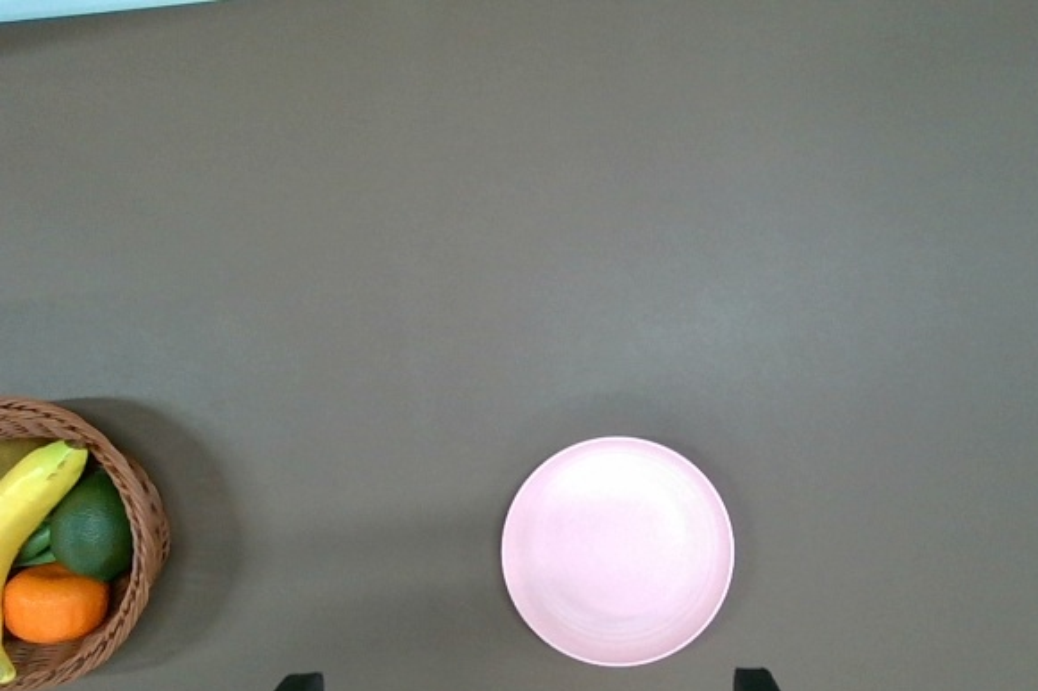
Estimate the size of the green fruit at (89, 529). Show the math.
True size ≈ 7.9 cm
Endpoints: (70, 491), (113, 578)
Size in the image = sqrt((113 - 70)^2 + (578 - 491)^2) = 97 px
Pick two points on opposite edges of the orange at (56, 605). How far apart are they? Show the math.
True size ≈ 6.4 cm
Endpoints: (56, 563), (56, 641)
Size in the image = 641 - 563 = 78 px
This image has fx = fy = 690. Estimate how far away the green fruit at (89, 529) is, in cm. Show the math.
Depth = focal length * true size / size in the image = 690 * 7.9 / 97 = 56.2 cm
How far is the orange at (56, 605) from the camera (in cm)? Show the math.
Depth = focal length * true size / size in the image = 690 * 6.4 / 78 = 56.6 cm
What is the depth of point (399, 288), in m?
0.607
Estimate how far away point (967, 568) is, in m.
0.601
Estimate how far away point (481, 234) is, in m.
0.602
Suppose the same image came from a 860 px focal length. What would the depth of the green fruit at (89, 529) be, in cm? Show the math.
Depth = focal length * true size / size in the image = 860 * 7.9 / 97 = 70.0 cm
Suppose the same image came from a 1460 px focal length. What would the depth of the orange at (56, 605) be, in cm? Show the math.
Depth = focal length * true size / size in the image = 1460 * 6.4 / 78 = 119.8 cm
